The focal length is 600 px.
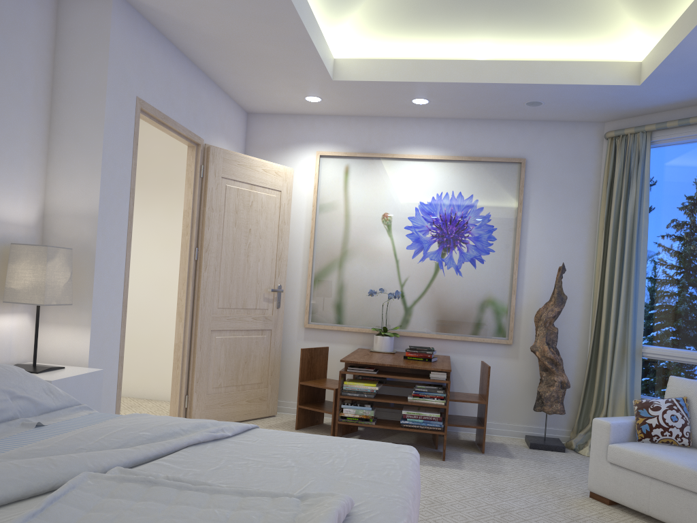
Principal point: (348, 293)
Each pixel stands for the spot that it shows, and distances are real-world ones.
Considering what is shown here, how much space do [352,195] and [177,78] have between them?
1.70 metres

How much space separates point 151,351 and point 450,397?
2.62m

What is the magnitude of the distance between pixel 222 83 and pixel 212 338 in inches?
72.9

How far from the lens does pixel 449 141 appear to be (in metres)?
4.84

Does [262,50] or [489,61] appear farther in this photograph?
[489,61]

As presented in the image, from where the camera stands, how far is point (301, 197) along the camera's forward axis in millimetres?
5027

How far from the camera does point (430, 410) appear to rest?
13.4 feet

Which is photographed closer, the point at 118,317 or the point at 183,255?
the point at 118,317

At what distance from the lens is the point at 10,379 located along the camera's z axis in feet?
7.40

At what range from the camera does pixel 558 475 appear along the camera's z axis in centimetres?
380

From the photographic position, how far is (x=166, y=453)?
6.18ft

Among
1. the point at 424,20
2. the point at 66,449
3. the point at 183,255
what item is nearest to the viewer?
the point at 66,449

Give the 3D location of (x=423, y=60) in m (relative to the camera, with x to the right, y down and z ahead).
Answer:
(0.50, -1.56, 4.05)

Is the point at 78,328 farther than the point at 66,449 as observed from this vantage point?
Yes

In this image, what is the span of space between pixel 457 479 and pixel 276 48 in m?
2.80

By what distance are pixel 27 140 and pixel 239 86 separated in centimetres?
184

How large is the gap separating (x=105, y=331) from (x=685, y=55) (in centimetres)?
350

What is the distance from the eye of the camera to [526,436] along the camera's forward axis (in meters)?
4.61

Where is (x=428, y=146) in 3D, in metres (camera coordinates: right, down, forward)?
(0.65, -1.19, 4.87)

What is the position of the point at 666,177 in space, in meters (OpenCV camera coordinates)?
(2.29, -0.84, 4.34)

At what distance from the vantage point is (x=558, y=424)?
4.71 meters

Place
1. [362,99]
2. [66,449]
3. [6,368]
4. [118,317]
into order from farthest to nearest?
[362,99]
[118,317]
[6,368]
[66,449]

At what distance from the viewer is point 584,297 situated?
15.3 feet
